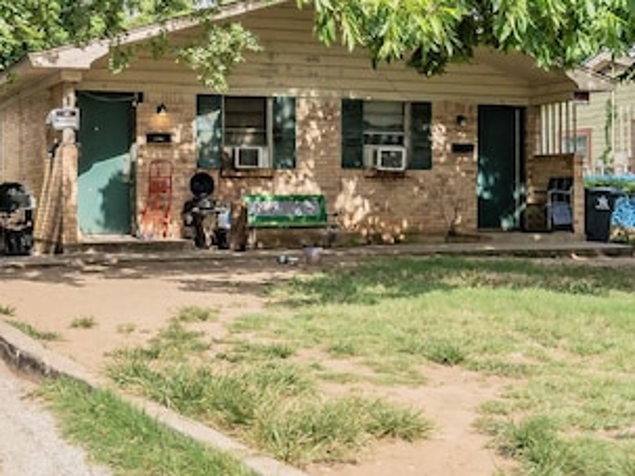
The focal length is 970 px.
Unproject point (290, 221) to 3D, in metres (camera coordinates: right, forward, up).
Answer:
(-0.46, 16.22, 0.28)

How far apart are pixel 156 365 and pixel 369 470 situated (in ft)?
7.63

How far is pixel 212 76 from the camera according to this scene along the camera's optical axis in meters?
13.6

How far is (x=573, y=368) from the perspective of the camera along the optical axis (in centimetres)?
651

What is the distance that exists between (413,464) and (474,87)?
46.5 ft

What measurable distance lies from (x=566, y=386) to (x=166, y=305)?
462cm

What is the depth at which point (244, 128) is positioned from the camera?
16.4 metres

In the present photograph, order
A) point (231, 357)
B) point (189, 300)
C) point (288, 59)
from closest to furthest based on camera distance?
1. point (231, 357)
2. point (189, 300)
3. point (288, 59)

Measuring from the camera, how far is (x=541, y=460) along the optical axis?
4454mm

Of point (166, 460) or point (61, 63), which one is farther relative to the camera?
point (61, 63)

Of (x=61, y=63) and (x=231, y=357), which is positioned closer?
(x=231, y=357)

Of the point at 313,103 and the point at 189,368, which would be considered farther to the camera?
the point at 313,103

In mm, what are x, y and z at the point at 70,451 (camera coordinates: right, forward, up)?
(-1214, 4804, -1044)

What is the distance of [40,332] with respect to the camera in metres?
7.65

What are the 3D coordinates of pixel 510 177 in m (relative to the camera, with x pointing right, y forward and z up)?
(3.64, 18.64, 1.16)

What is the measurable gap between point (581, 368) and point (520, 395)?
0.96m

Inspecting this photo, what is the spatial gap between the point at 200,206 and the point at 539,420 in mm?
10921

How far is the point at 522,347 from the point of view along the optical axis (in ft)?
23.8

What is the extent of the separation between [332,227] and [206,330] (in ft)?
29.8

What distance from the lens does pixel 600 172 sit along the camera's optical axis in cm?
2871

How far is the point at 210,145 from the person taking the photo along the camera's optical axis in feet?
52.7

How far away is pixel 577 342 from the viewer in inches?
290

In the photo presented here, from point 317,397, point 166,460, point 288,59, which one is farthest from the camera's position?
point 288,59
